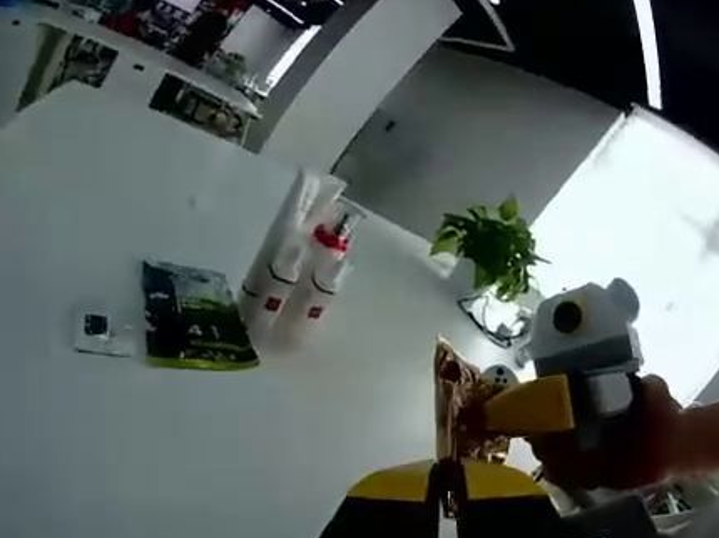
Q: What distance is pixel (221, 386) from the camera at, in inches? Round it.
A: 11 inches
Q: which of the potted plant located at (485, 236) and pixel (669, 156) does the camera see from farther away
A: pixel (669, 156)
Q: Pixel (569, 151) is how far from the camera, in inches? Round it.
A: 89 inches
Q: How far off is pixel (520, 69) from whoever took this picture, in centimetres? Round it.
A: 267 centimetres
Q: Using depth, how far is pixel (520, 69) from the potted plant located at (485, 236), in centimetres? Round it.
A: 260 centimetres
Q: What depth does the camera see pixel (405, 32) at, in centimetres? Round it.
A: 241 centimetres
